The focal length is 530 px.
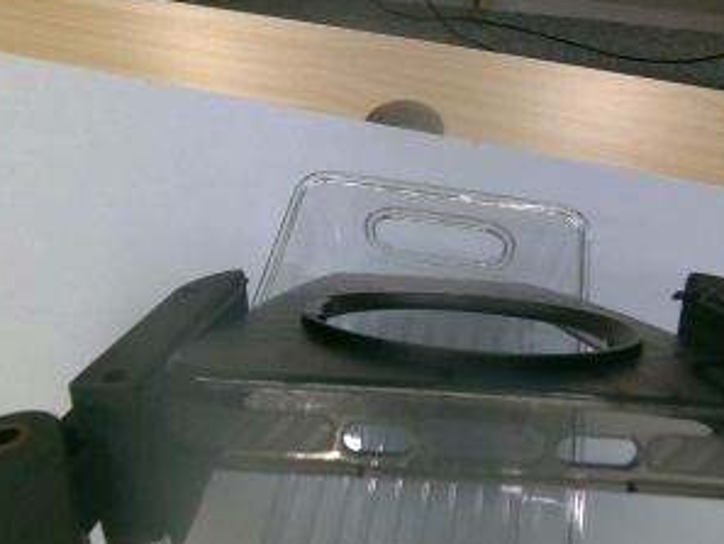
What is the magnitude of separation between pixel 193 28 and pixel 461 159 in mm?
235

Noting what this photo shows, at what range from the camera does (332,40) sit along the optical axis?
0.369 metres

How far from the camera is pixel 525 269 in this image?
24.2 centimetres

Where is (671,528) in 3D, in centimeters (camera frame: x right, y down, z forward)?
(11.4, 9.4, 18.5)

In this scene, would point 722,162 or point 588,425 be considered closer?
point 588,425

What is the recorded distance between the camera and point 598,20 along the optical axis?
135.5cm

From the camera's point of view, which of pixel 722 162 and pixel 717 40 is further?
pixel 717 40

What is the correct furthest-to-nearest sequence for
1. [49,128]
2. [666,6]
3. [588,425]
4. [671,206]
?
[666,6] → [49,128] → [671,206] → [588,425]

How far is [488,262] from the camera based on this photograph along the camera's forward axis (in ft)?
0.808

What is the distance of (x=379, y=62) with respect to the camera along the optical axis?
1.160 ft

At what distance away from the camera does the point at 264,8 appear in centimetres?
148.6

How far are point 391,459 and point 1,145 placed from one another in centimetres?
33.0

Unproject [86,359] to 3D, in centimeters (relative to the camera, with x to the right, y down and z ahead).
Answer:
(-11.9, 3.8, 24.2)

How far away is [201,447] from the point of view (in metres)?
0.071

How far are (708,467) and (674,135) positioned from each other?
0.300 m

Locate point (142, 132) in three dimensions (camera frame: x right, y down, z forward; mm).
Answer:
(-122, -78, 307)

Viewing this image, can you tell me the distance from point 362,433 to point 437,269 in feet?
0.604

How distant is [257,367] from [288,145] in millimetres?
238

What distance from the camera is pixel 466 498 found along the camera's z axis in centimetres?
19.7

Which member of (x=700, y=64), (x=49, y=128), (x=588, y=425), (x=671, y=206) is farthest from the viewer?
(x=700, y=64)

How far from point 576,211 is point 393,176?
94 millimetres

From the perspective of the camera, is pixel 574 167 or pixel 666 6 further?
pixel 666 6

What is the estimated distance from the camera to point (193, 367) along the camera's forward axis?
0.071 m
